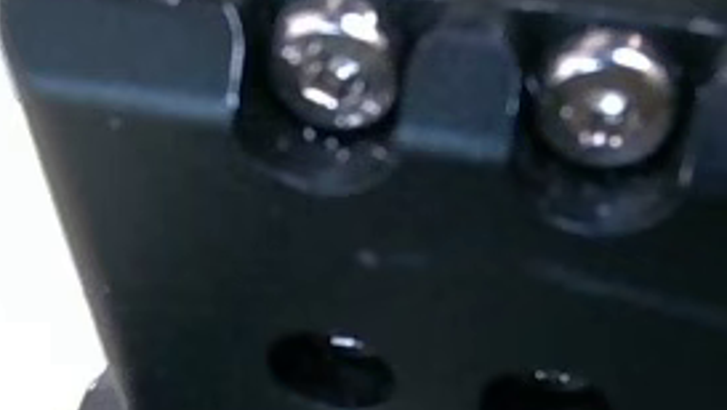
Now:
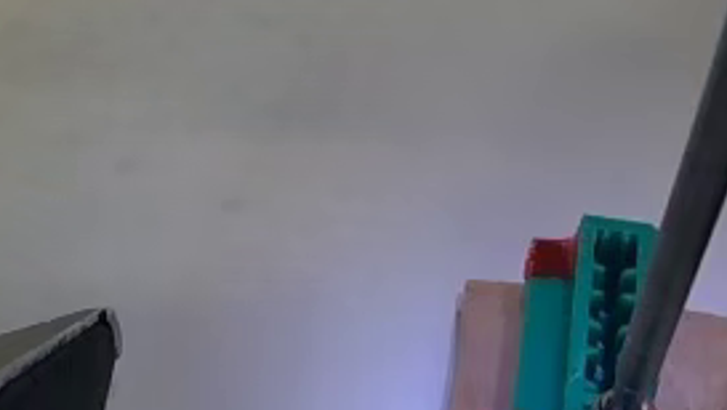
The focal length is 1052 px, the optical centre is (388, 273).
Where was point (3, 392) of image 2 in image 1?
on the gripper
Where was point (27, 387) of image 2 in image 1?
on the gripper
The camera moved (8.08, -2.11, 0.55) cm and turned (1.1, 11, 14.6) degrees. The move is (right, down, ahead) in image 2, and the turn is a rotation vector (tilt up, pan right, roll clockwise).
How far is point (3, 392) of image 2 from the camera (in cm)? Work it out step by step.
Same point in image 1: it moves with the camera, so can't triangulate
Estimated depth ≈ 7.6 cm
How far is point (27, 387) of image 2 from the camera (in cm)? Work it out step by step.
Same point in image 1: it moves with the camera, so can't triangulate
Estimated depth ≈ 8.0 cm
